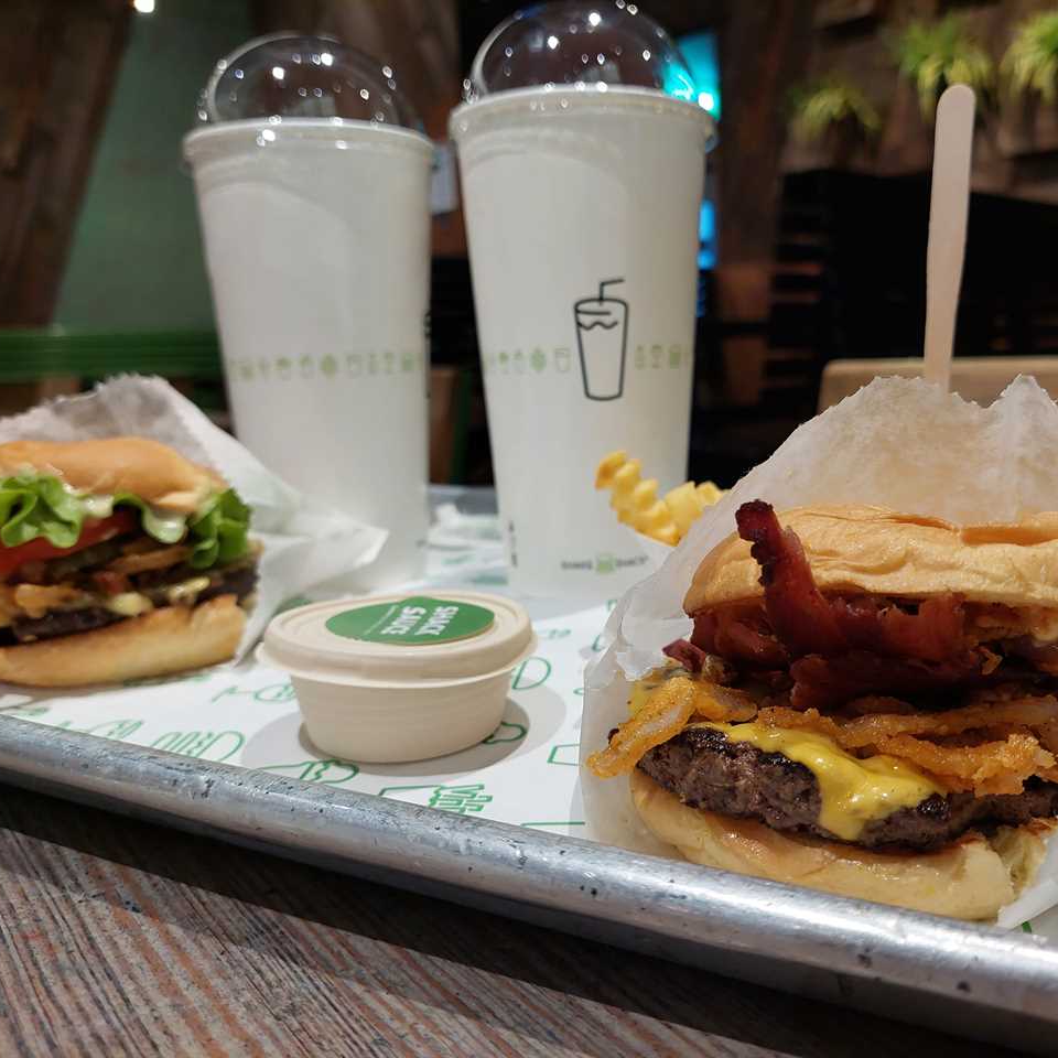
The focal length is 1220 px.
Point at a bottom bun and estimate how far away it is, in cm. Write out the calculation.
Pixel: (848, 865)
Edge pixels: (640, 814), (1025, 882)
Span in pixels = √((1025 − 640)² + (882 − 814)²) = 391 px
Real span ≈ 7.9 cm
Distance from the camera = focal length × real span / span in pixels = 1220 × 7.9 / 391 = 24.6 cm
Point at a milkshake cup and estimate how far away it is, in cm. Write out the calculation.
Pixel: (323, 278)
Edge pixels: (280, 36), (374, 583)
Span in pixels = √((374 − 280)² + (583 − 36)²) = 555 px
Real span ≈ 22.4 cm
Distance from the camera = focal length × real span / span in pixels = 1220 × 22.4 / 555 = 49.2 cm
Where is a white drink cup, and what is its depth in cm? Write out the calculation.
Pixel: (582, 309)
Edge pixels: (578, 593), (591, 85)
Span in pixels = √((591 − 578)² + (593 − 85)²) = 508 px
Real span ≈ 19.6 cm
Distance from the camera = focal length × real span / span in pixels = 1220 × 19.6 / 508 = 47.1 cm
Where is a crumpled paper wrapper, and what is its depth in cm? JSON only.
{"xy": [965, 484], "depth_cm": 29.2}
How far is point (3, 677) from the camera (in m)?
0.397
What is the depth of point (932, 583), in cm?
24.6
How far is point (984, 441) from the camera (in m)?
0.286
